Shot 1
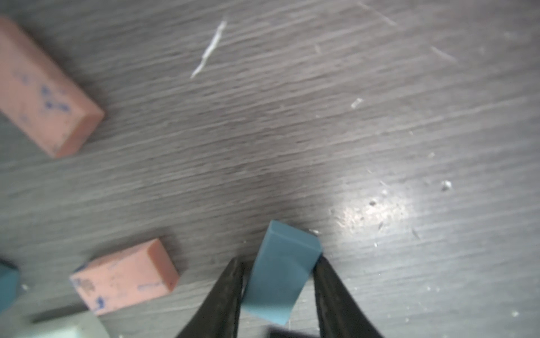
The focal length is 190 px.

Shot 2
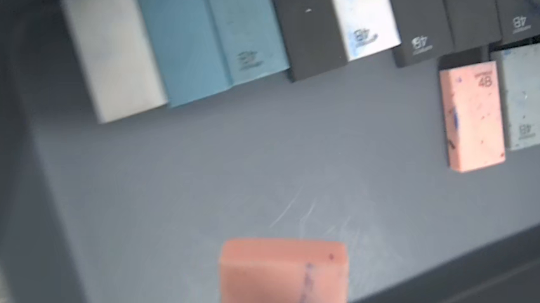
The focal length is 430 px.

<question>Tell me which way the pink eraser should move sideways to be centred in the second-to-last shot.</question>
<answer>Right.</answer>
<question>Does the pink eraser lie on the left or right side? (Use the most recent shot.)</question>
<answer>Right.</answer>
